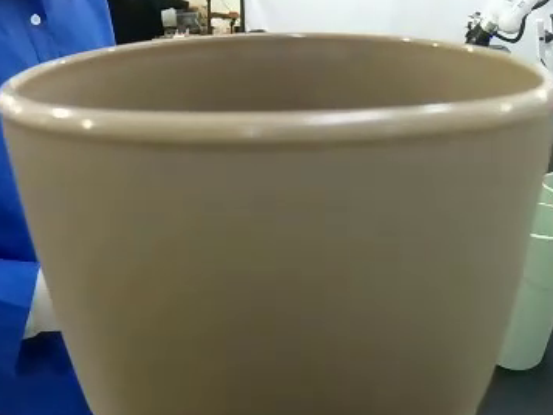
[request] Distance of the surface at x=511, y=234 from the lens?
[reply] approximately 2.4 inches
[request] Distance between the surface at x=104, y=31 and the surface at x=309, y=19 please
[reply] approximately 92.4 inches
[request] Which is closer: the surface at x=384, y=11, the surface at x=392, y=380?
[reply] the surface at x=392, y=380
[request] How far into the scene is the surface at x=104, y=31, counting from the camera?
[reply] approximately 27.8 inches
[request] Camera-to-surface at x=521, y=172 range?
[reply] approximately 2.2 inches
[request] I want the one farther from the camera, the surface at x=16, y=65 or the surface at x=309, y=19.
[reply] the surface at x=309, y=19
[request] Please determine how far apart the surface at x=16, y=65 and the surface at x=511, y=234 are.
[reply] approximately 23.1 inches
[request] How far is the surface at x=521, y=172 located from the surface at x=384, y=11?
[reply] approximately 117.6 inches
